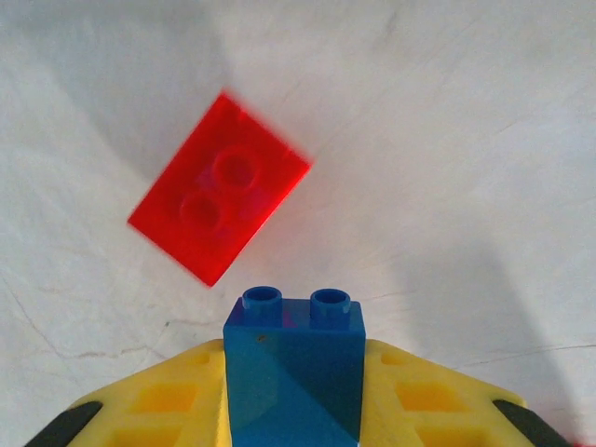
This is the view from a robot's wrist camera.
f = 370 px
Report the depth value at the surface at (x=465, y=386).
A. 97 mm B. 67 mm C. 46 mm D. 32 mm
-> B
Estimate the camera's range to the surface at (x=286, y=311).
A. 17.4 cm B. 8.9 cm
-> B
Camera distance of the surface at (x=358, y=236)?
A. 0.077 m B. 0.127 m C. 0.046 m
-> B
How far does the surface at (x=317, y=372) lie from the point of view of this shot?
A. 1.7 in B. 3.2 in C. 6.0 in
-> B
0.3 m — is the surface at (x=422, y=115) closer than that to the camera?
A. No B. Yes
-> B
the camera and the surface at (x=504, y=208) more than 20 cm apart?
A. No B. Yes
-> A
